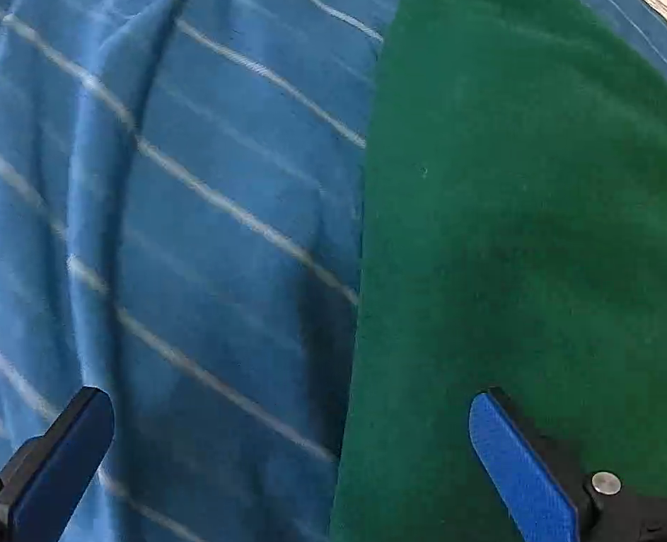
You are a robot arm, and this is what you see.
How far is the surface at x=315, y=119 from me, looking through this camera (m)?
0.181 m.

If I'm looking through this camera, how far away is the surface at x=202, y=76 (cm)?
17.2 cm.

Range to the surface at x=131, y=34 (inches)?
6.2 in.

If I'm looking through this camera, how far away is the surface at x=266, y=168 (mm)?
169 mm.

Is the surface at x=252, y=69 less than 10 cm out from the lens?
No.

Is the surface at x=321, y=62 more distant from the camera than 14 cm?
Yes.

